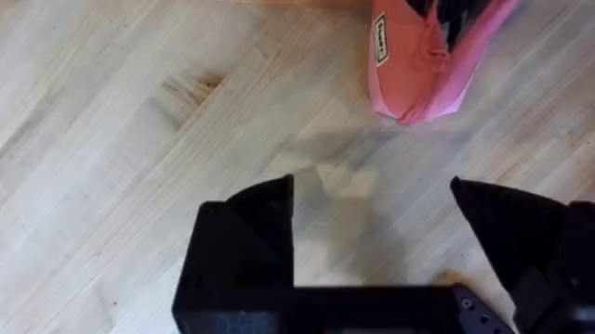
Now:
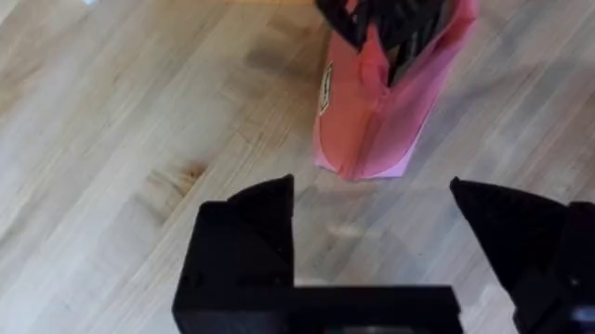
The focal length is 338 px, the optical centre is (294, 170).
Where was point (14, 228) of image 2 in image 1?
[33, 120]
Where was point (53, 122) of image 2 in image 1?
[68, 15]
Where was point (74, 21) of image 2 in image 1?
out of view
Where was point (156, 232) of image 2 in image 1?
[172, 136]
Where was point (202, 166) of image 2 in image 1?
[218, 77]
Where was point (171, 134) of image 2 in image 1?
[189, 41]
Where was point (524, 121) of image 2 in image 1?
[543, 61]
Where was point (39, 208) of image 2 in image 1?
[57, 103]
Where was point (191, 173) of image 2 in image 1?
[207, 83]
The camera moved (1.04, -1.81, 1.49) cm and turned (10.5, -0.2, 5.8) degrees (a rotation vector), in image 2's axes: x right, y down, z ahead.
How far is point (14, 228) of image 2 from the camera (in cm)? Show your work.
Match in image 1: (33, 120)
Lens distortion: small
With the camera's turn undone = (33, 120) rotated by (-10.5, 0.2, -5.8) degrees = (35, 209)
Parallax in x = 35 - 14 = 21 px
Pixels from centre = 35 - 294 = -259 px
Depth = (focal length * move right - pixels from centre * move ahead) / parallax = (338 * 1.04 - (-259) * 1.49) / 21 = (351.52 - (-385.91)) / 21 = 737.43 / 21 = 35.1 cm
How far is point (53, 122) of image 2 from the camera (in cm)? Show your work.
Match in image 1: (68, 15)
Lens distortion: small
With the camera's turn undone = (68, 15) rotated by (-10.5, 0.2, -5.8) degrees = (72, 107)
Parallax in x = 72 - 53 = 19 px
Pixels from centre = 72 - 294 = -222 px
Depth = (focal length * move right - pixels from centre * move ahead) / parallax = (338 * 1.04 - (-222) * 1.49) / 19 = (351.52 - (-330.78)) / 19 = 682.3 / 19 = 35.9 cm
